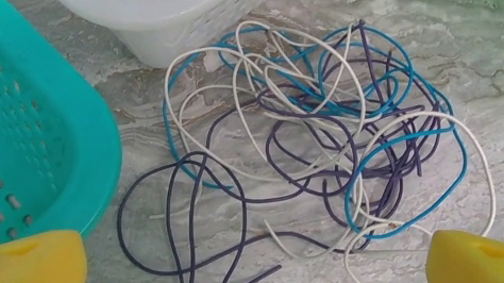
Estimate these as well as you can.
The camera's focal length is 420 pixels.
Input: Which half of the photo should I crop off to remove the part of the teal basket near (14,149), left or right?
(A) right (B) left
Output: B
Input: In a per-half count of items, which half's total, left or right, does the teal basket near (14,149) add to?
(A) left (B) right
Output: A
